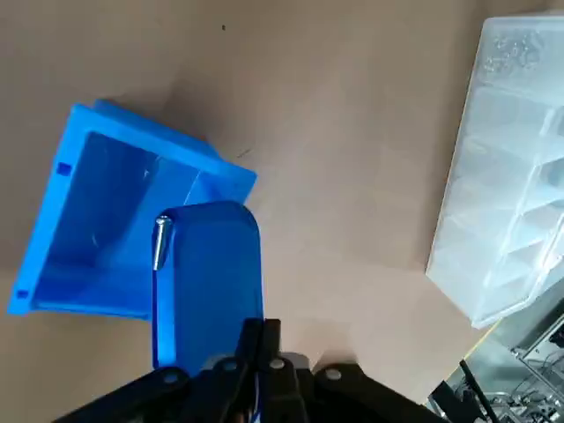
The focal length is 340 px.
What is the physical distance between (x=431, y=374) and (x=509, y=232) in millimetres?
478

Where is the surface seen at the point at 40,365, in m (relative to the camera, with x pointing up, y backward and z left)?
(-0.149, -0.330, 0.236)

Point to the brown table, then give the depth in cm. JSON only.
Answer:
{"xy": [370, 106], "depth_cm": 32.8}

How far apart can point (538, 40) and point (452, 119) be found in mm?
102

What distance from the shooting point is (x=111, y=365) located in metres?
0.364

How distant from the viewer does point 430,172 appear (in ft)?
1.331

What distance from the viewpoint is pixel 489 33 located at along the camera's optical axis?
326 millimetres

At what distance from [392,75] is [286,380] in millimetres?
303

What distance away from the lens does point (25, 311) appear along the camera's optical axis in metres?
0.216

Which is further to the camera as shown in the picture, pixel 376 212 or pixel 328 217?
pixel 376 212

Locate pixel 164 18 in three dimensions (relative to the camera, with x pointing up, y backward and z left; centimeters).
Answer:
(13.3, -23.1, 8.1)

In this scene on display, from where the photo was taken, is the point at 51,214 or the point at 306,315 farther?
the point at 306,315

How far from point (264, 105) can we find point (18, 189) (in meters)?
0.197

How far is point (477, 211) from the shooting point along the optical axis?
1.287ft

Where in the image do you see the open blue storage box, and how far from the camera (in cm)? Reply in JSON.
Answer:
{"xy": [89, 212], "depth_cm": 27.3}

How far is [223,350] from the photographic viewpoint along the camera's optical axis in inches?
6.55

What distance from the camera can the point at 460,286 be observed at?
44.5cm

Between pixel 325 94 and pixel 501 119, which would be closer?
pixel 325 94

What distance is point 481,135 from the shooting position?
1.185ft
